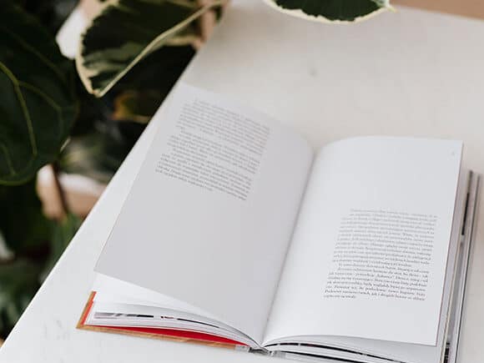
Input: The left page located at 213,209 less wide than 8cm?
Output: No.
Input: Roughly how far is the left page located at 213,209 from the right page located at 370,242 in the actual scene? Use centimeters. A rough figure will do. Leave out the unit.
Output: 13
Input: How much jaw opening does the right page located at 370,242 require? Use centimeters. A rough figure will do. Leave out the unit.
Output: 12
